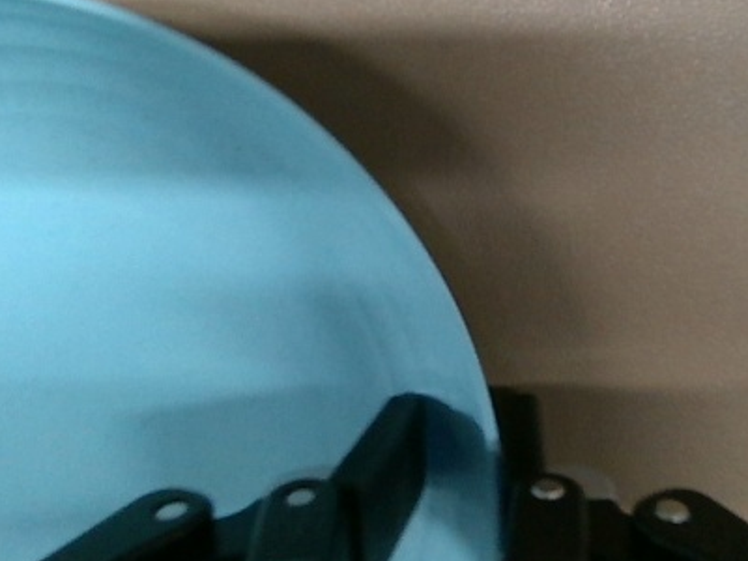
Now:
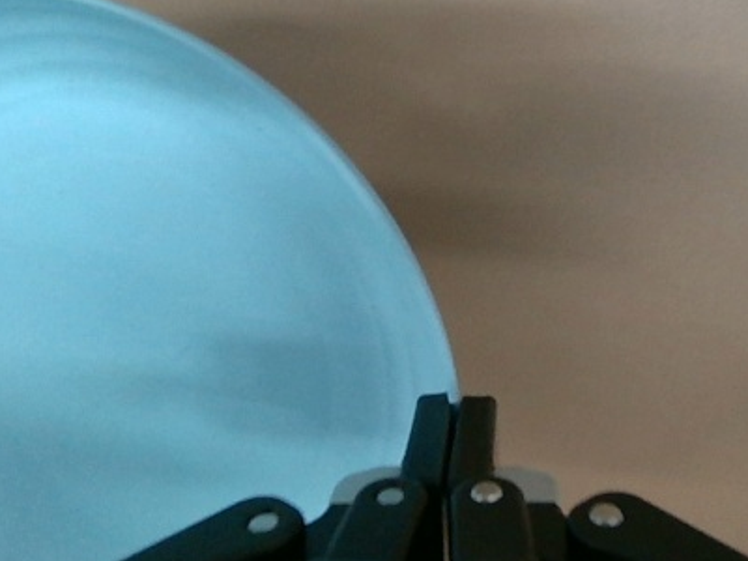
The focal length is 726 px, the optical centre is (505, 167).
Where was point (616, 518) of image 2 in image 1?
on the gripper
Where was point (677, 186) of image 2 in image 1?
[586, 338]
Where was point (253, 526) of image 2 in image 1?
on the gripper
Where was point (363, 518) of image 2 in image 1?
on the gripper
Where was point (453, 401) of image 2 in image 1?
on the gripper
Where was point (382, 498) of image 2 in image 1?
on the gripper
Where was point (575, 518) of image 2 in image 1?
on the gripper
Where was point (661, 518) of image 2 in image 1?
on the gripper
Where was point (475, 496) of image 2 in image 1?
on the gripper
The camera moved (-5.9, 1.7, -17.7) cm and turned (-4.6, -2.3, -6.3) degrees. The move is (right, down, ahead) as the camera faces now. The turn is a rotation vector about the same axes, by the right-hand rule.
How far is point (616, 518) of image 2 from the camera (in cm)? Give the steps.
Same point in image 1: it moves with the camera, so can't triangulate
Depth ≈ 10.7 cm
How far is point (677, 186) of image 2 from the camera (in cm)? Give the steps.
Same point in image 1: (586, 338)
Lens distortion: small
With the camera's turn undone = (586, 338) rotated by (4.6, 2.3, 6.3) degrees = (598, 288)
Parallax in y = 288 − 186 = 102 px
Pixels from centre = 288 − 167 = 121 px
Depth = (focal length × move down − pixels from centre × move ahead) / parallax = (726 × 1.7 − 121 × (-17.7)) / 102 = (1234.2 − (-2141.7)) / 102 = 3375.9 / 102 = 33.1 cm
